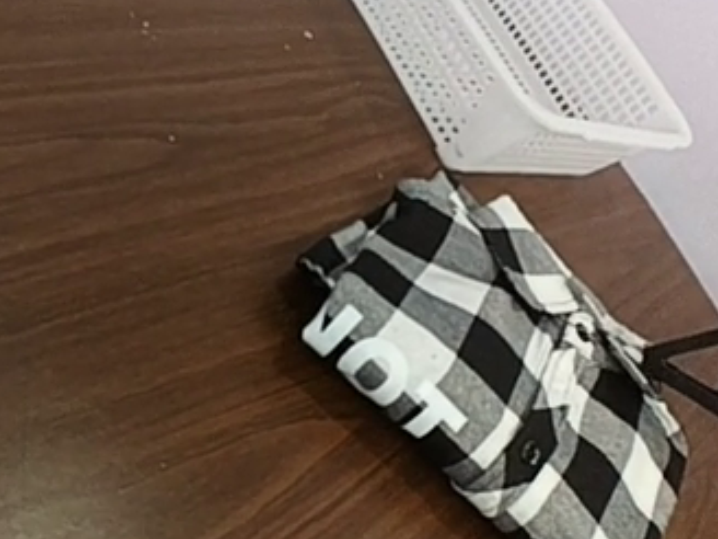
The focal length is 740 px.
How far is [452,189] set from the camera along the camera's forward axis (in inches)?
18.38

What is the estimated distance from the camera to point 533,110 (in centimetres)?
44.6

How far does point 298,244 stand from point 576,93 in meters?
0.378

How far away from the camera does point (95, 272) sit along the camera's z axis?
33.9 cm

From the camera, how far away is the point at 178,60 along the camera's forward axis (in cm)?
45.2

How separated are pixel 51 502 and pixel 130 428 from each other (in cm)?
5.1

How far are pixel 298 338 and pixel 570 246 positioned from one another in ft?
0.953

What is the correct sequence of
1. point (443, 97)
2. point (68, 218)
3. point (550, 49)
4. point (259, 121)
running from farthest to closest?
point (550, 49)
point (443, 97)
point (259, 121)
point (68, 218)

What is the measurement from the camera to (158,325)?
34.4 centimetres

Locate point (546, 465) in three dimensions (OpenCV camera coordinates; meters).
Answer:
(0.098, 0.100, 0.366)

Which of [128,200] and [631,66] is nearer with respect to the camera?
[128,200]

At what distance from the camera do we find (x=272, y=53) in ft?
1.664

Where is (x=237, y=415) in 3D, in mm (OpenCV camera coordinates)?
(-57, 69, 341)

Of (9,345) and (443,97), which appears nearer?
(9,345)

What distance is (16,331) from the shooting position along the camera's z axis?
0.301 m

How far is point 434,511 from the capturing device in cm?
37.4

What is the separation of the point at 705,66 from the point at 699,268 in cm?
21.5

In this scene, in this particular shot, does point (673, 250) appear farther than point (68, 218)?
Yes

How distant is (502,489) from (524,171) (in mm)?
311

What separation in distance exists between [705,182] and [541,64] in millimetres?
220

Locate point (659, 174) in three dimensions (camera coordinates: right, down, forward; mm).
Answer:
(331, -106, 761)

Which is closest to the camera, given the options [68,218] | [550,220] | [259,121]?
[68,218]

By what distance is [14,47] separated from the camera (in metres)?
0.385
